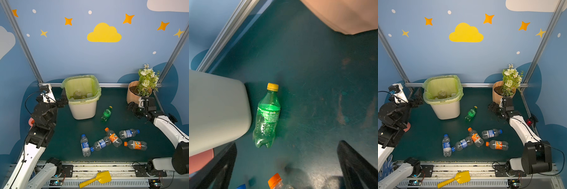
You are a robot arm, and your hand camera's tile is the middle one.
Point column 238, row 79 is how far from the camera?
=> About 0.470 meters
Next: depth of the green bottle at column 267, row 117 minus depth of point column 372, row 28.
=> About 0.099 meters
How long would a straight line from point column 238, row 79 to the green bottle at column 267, row 117 be?
=> About 0.282 meters
From this vantage point, how far off is point column 307, row 115?
=> About 0.257 meters
How far does the camera sit from point column 344, row 117?
=> About 0.208 meters
What depth would a depth sensor at the camera report for point column 198, row 21?
=> About 0.361 meters
What's the z-distance of point column 344, row 143 from the camera?
=> About 0.088 meters
